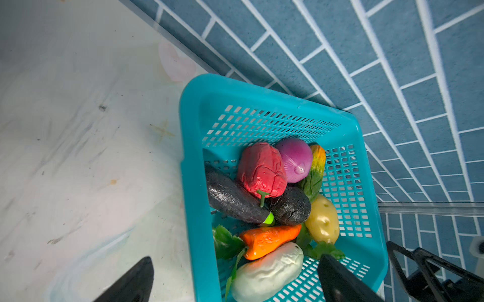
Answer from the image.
the small toy vegetables near (261, 170) est. width: 2.5 in
the small toy vegetables near (261, 170) range from camera: 8.4 in
camera depth of the teal perforated plastic basket near (193, 156): 5.0 in
